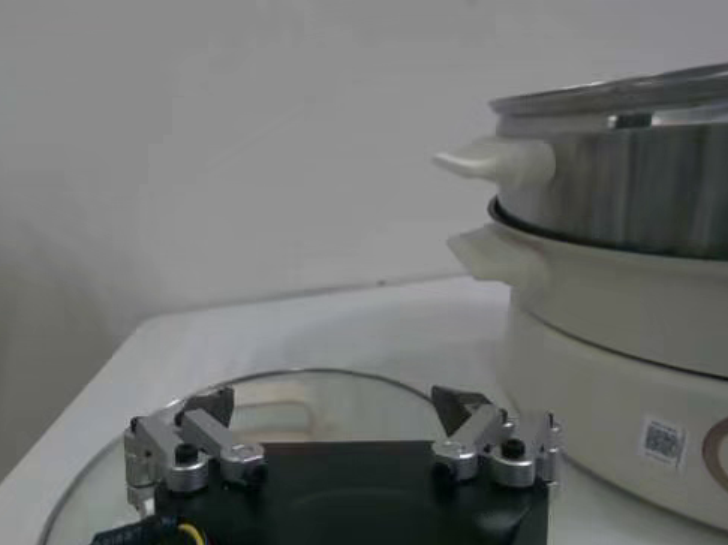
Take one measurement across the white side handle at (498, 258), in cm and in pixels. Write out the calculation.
Physical size ≈ 2.7 cm
Edges: (488, 278), (509, 239)
Apparent size = √((509 - 488)² + (278 - 239)²) = 44 px
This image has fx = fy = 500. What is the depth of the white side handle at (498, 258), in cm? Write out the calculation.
Depth = focal length × physical size / apparent size = 500 × 2.7 / 44 = 30.7 cm
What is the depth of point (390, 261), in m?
0.668
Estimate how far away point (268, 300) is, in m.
0.699
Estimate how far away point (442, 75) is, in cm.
58.8
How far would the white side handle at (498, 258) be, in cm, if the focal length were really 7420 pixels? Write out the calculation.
Depth = focal length × physical size / apparent size = 7420 × 2.7 / 44 = 455.3 cm
